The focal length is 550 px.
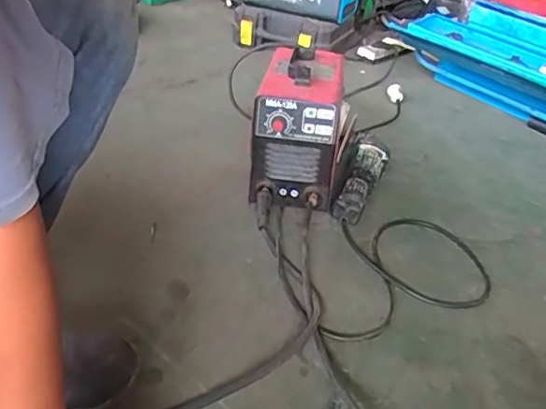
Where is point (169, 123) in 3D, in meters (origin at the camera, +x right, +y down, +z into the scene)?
(-0.225, -0.176, 1.185)

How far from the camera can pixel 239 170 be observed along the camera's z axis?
1035 millimetres

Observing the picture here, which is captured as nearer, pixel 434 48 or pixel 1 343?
pixel 1 343

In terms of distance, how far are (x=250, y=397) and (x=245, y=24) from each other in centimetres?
118.8

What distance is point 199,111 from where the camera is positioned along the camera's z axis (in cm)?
120.6

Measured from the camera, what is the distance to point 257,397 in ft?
2.064

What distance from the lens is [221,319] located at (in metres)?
0.721

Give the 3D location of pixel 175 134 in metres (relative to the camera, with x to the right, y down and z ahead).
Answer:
(-0.202, -0.146, 1.140)

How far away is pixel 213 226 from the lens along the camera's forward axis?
2.894ft

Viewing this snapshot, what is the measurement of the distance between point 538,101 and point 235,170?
27.12 inches

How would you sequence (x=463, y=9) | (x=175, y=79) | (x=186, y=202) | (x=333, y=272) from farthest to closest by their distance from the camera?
1. (x=463, y=9)
2. (x=175, y=79)
3. (x=186, y=202)
4. (x=333, y=272)

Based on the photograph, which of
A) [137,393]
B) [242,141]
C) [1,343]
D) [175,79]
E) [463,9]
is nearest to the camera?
[1,343]

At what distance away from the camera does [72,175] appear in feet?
1.611

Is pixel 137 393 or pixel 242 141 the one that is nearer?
pixel 137 393

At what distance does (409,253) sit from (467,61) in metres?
0.603

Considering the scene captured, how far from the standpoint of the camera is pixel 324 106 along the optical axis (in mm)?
831

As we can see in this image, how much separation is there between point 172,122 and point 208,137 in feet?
0.376

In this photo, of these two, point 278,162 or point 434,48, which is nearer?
point 278,162

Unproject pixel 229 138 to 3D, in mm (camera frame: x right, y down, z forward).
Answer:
(-87, -135, 1109)

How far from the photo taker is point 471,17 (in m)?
1.593

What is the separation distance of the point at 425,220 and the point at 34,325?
2.358ft

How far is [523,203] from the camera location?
1029 millimetres

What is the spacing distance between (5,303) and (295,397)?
14.70 inches
